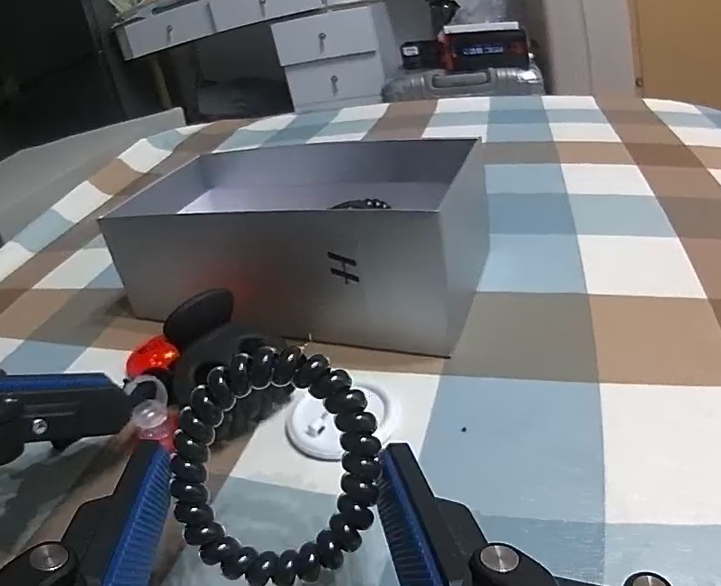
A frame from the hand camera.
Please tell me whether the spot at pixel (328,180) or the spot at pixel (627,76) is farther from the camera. spot at pixel (627,76)
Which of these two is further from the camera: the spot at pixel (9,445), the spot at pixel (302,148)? spot at pixel (302,148)
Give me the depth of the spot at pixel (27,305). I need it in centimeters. 32.8
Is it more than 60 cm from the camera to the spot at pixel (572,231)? No.
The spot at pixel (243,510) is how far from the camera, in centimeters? 16.2
